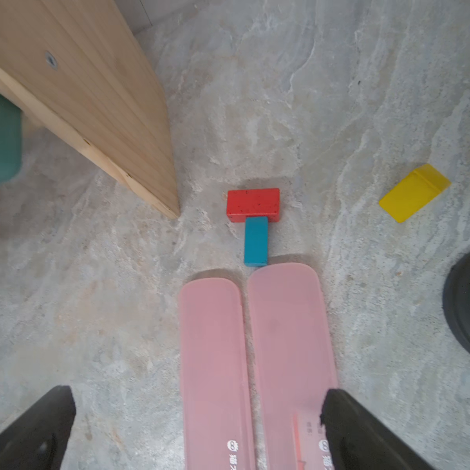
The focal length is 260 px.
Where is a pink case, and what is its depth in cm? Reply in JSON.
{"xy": [219, 444], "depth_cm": 29.4}
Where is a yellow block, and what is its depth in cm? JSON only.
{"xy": [423, 183], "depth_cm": 24.7}
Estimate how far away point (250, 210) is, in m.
0.299
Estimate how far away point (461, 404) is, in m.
0.234
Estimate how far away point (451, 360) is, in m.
0.240
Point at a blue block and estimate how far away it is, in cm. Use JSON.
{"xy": [256, 224], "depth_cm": 30.0}
